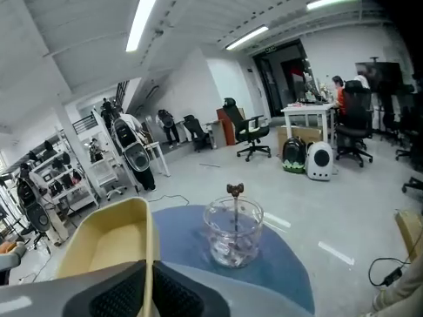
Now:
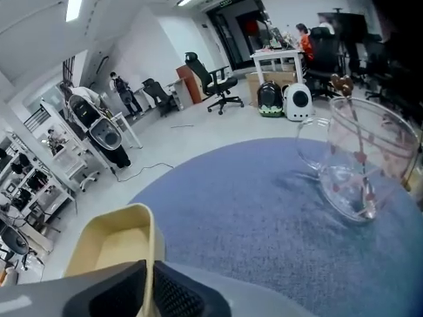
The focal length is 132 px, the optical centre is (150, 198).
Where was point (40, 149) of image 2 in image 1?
[81, 152]
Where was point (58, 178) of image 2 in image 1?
[90, 182]
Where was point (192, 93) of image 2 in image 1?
[227, 135]
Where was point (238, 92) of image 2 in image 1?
[268, 142]
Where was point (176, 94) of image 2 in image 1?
[211, 133]
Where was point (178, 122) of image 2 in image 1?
[208, 160]
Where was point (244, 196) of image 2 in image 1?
[176, 234]
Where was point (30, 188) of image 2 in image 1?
[64, 183]
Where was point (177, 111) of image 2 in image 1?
[210, 149]
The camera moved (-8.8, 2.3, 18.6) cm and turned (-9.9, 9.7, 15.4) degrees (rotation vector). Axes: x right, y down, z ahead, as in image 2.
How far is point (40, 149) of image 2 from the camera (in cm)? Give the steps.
Match in image 1: (81, 152)
Lens distortion: too large to triangulate
Depth by eye ~ 224.1 cm
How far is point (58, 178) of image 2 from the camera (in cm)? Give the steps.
Match in image 1: (90, 182)
Lens distortion: too large to triangulate
Depth by eye ~ 264.9 cm
